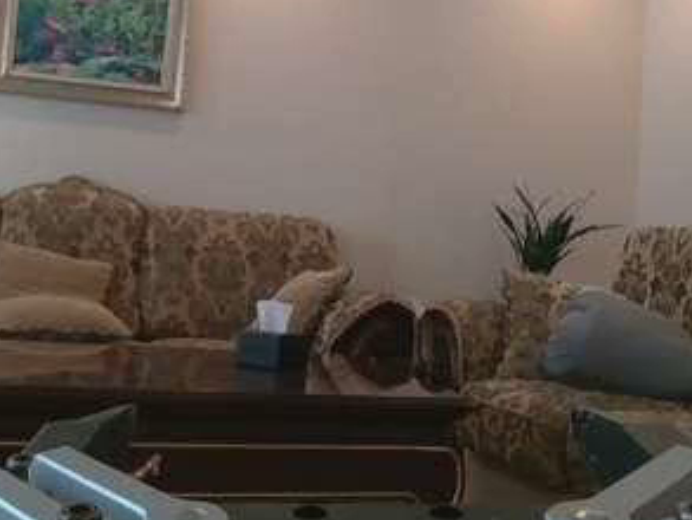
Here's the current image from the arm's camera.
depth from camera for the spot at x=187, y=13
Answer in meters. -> Somewhere near 3.868 meters.
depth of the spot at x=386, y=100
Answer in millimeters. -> 4159 millimeters, roughly.
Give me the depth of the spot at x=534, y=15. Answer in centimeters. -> Its depth is about 439.4 centimeters.
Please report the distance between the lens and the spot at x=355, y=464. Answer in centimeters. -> The camera is 184.9 centimeters from the spot at x=355, y=464.
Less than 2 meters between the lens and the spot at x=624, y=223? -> No.
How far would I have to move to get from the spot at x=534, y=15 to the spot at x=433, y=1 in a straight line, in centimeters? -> It's about 52.4 centimeters.
